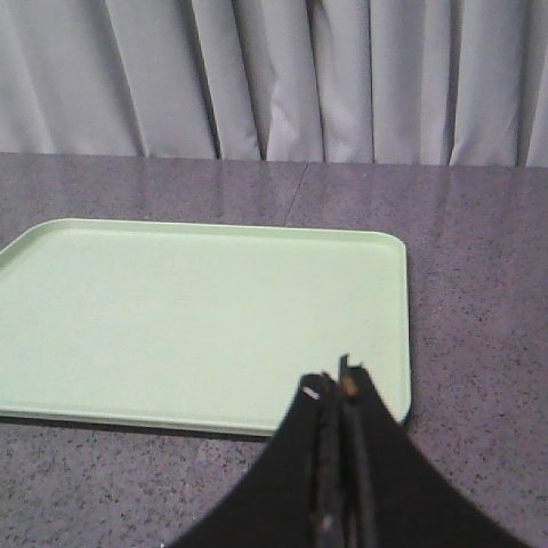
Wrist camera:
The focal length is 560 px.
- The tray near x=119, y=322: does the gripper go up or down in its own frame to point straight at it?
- Down.
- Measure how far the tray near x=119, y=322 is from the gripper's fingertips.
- 14.2 inches.
